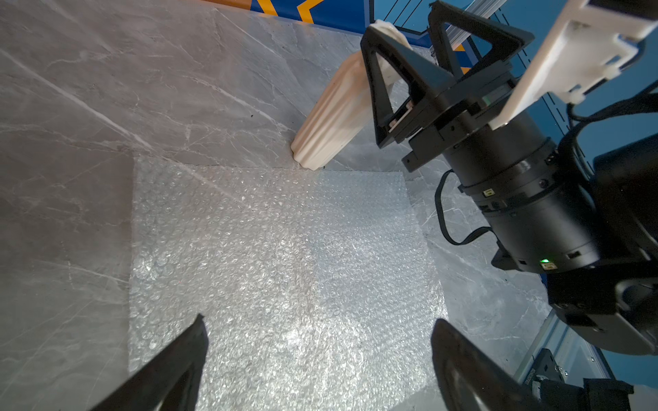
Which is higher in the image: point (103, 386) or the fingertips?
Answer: the fingertips
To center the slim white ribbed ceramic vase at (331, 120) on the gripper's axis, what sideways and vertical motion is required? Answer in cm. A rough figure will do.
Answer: right 1 cm and up 5 cm
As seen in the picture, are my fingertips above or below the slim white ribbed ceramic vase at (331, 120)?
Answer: below
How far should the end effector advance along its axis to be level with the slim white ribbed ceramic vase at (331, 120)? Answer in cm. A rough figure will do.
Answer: 21 cm
